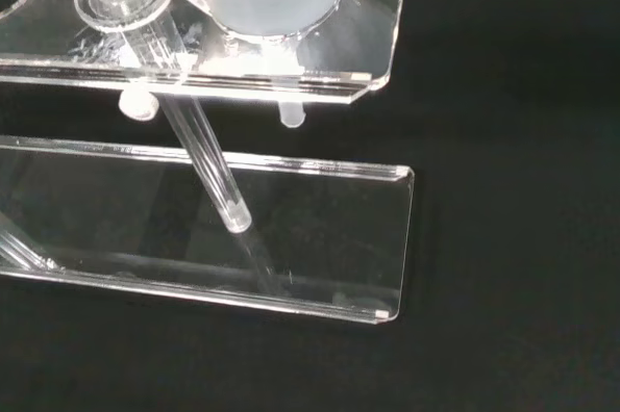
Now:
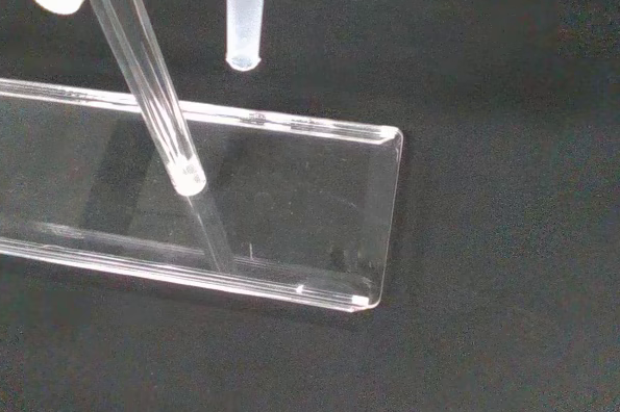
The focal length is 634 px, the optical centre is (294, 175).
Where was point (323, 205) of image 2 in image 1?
[349, 235]
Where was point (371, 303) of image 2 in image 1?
[391, 316]
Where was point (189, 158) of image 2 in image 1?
[236, 203]
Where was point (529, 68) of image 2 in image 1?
[523, 108]
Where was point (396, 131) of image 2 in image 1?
[408, 170]
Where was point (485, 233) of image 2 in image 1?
[485, 254]
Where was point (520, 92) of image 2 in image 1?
[515, 129]
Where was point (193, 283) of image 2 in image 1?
[244, 304]
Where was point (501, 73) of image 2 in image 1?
[499, 114]
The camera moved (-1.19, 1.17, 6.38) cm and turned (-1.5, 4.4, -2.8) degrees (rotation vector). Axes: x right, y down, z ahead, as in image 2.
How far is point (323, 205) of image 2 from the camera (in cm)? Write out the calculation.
Same point in image 1: (349, 235)
Lens distortion: small
Without the rotation = (349, 235) rotated by (1.5, -4.4, 2.8) degrees = (298, 220)
Disparity in x = 298 - 323 = -25 px
Pixels from centre = 298 - 294 = 4 px
Depth = (focal length * move right - pixels from centre * move ahead) / disparity = (634 * (-1.19) - 4 * 6.38) / (-25) = (-754.46 - 25.52) / (-25) = -779.98 / (-25) = 31.2 cm
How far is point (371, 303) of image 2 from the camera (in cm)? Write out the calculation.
Same point in image 1: (391, 316)
Lens distortion: small
Without the rotation = (391, 316) rotated by (1.5, -4.4, 2.8) degrees = (335, 301)
Disparity in x = 335 - 371 = -36 px
Pixels from centre = 335 - 294 = 41 px
Depth = (focal length * move right - pixels from centre * move ahead) / disparity = (634 * (-1.19) - 41 * 6.38) / (-36) = (-754.46 - 261.58) / (-36) = -1016.04 / (-36) = 28.2 cm
